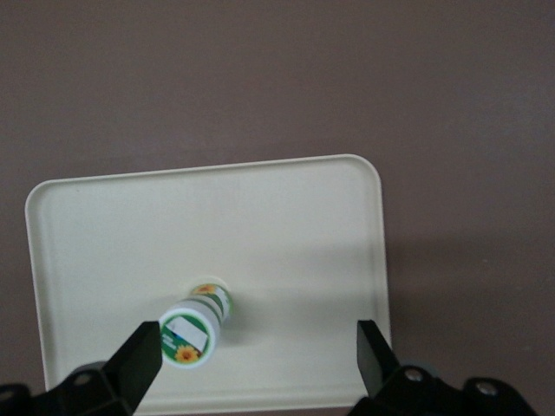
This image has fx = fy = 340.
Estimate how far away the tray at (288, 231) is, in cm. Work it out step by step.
Real size ~ 39.1 cm
Edges: (36, 307), (385, 276)
Size in pixels = sqrt((385 - 36)**2 + (307 - 276)**2) = 350 px
Depth = focal length * real size / size in pixels = 340 * 39.1 / 350 = 38.0 cm
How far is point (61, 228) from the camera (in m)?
0.375
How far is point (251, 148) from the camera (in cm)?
36.2
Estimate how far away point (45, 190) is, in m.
0.372
